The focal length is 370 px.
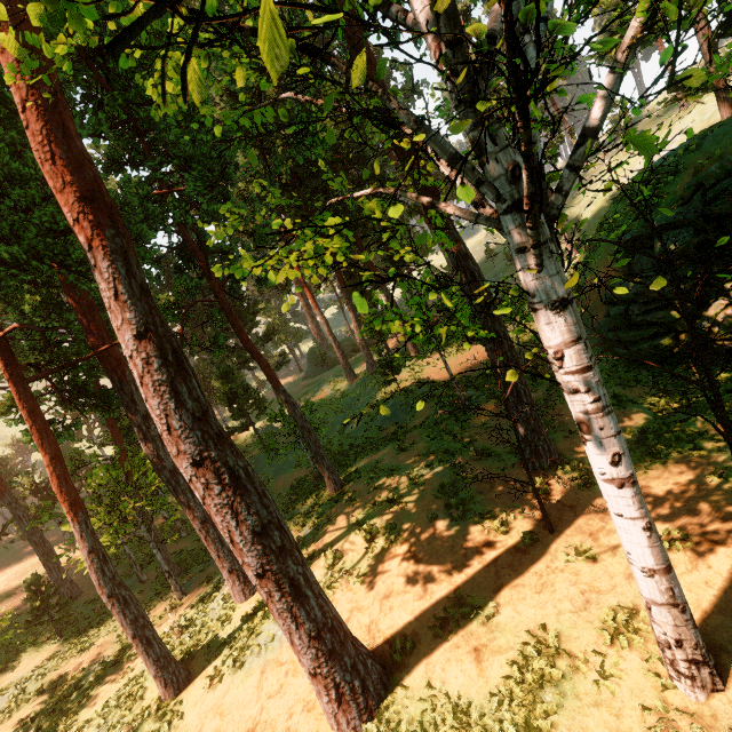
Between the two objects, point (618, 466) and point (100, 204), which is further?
point (100, 204)

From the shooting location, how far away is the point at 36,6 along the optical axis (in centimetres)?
386

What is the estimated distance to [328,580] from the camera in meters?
11.8

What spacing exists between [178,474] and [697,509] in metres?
15.1

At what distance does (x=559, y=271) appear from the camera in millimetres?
5082

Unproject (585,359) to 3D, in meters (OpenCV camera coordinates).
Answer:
(3.12, -0.09, 5.21)

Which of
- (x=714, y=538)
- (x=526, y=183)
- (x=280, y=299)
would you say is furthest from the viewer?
(x=280, y=299)

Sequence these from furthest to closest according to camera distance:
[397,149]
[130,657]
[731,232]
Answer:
1. [130,657]
2. [731,232]
3. [397,149]

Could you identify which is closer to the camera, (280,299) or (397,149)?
(397,149)

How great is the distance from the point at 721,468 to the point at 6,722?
26.1 metres

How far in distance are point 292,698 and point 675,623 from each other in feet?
27.4

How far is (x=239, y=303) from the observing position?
4409 centimetres

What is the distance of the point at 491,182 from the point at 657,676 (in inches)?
326

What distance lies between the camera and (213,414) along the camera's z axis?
7094 mm

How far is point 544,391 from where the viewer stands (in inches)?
674

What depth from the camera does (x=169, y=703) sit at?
10812 mm

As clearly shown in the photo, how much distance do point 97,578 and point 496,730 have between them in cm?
1075

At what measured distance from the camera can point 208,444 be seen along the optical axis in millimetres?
6789

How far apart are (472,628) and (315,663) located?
142 inches

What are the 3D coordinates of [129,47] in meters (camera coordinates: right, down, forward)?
(-2.84, -3.82, 4.39)

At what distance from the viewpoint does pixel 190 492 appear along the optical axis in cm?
1297

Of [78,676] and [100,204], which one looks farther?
[78,676]

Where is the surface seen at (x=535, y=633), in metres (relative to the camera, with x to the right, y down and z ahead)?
(3.56, 5.60, 7.68)
